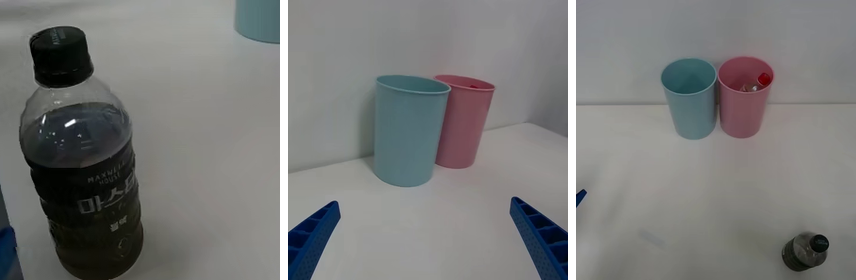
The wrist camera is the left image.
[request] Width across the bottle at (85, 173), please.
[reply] 0.064 m
